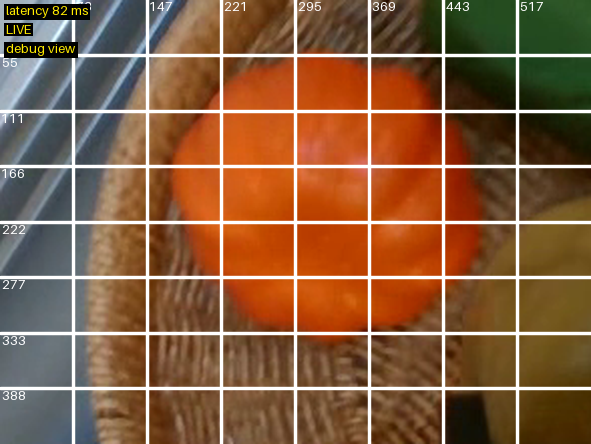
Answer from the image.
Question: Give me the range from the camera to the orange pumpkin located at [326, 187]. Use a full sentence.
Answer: From the look of it, the orange pumpkin located at [326, 187] is 0.313 metres from the camera.

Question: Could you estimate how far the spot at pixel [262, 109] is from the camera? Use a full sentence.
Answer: Seen from the camera, the spot at pixel [262, 109] lies at a depth of 0.321 metres.

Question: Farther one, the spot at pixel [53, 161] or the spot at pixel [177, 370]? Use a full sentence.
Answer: Given the spot at pixel [53, 161] and the spot at pixel [177, 370], the farther one from the lens is the spot at pixel [53, 161].

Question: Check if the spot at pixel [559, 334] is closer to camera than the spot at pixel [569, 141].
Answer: yes

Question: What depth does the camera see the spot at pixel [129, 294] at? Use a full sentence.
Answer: The scene depth at the spot at pixel [129, 294] is 0.343 metres.

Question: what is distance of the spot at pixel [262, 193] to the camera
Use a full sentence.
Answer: The spot at pixel [262, 193] lies at roughly 0.319 metres from the camera.

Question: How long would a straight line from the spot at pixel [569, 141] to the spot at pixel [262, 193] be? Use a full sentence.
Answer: distance from the spot at pixel [569, 141] to the spot at pixel [262, 193] is roughly 0.088 metres

